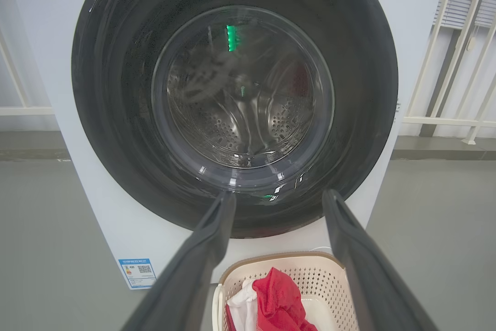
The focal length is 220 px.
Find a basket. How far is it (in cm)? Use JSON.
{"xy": [320, 276], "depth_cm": 57.3}
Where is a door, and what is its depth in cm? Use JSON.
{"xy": [122, 115], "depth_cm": 34.4}
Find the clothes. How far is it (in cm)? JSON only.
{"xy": [278, 304], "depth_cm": 41.2}
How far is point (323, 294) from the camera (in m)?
0.586
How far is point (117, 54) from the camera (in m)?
0.299
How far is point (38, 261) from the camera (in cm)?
64.6
